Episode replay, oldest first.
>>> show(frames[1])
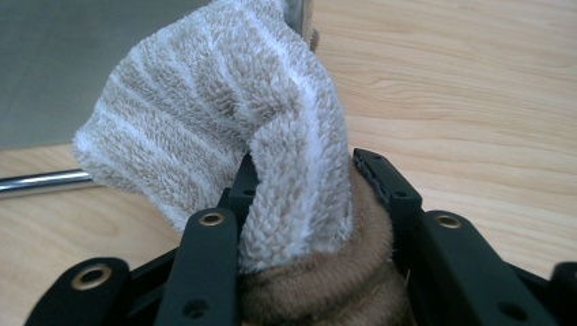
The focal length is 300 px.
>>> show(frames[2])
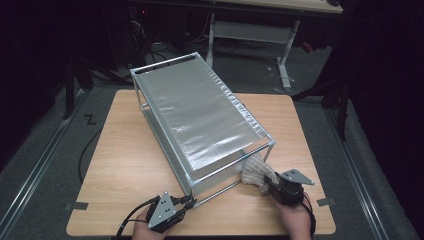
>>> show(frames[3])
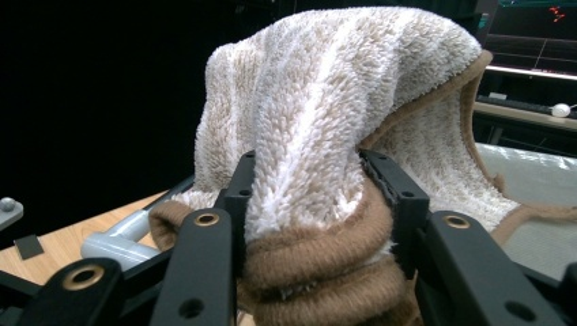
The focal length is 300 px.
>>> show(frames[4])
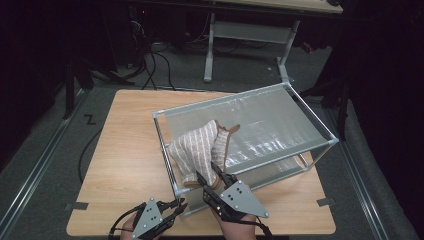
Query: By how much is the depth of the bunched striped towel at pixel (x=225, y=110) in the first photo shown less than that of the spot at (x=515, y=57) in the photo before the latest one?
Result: 121.3 centimetres
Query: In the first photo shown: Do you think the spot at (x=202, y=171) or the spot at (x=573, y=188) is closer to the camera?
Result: The spot at (x=202, y=171)
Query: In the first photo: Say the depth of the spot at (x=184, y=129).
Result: 9.9 centimetres
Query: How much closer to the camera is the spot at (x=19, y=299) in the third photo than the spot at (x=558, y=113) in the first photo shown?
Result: 4.0 centimetres
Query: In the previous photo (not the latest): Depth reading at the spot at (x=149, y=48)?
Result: 108.5 centimetres
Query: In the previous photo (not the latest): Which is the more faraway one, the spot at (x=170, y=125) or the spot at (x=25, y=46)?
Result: The spot at (x=170, y=125)
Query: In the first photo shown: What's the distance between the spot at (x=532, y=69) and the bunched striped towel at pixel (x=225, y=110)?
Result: 24.5 centimetres
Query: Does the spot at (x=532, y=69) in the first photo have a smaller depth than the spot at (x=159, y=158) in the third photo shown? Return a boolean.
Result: True
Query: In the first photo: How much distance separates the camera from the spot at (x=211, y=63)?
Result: 9.0 centimetres
